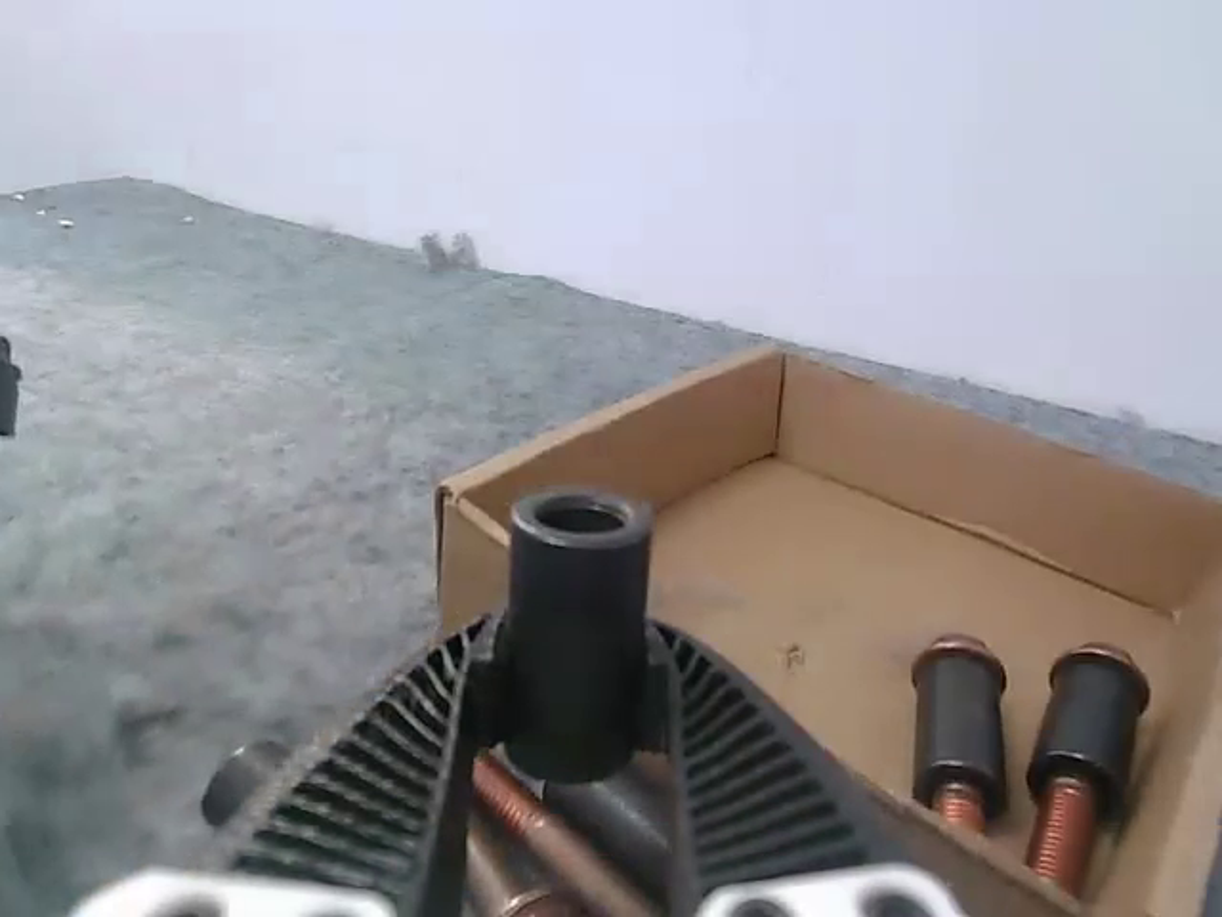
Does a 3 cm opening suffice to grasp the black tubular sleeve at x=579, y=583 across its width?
Yep
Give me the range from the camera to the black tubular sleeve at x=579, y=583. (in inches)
4.1 in
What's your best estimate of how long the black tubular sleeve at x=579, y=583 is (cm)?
3.8 cm
